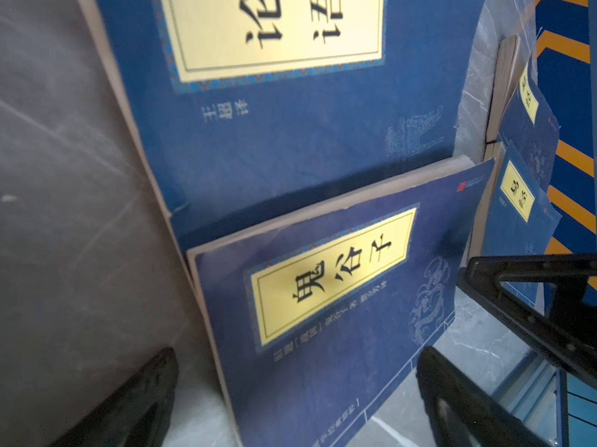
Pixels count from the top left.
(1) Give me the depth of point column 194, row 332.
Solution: 10.3 cm
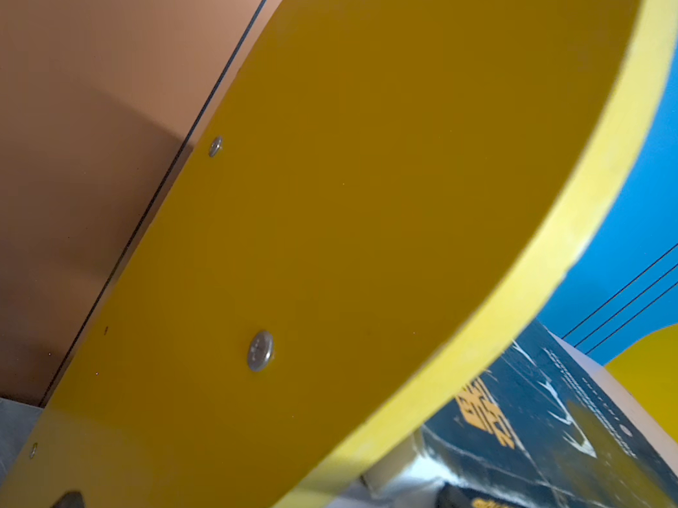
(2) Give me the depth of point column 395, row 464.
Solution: 9.3 cm
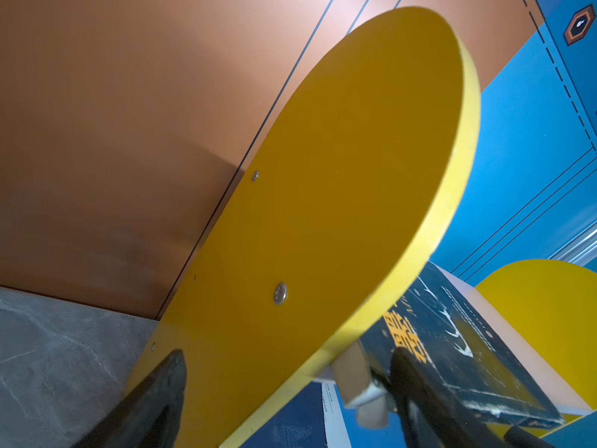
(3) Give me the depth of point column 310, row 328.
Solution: 10.4 cm
